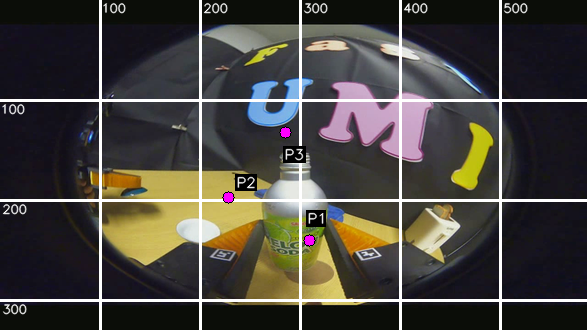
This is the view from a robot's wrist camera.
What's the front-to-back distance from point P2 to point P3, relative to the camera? 0.143 m
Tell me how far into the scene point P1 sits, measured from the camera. 0.118 m
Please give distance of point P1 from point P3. 0.545 m
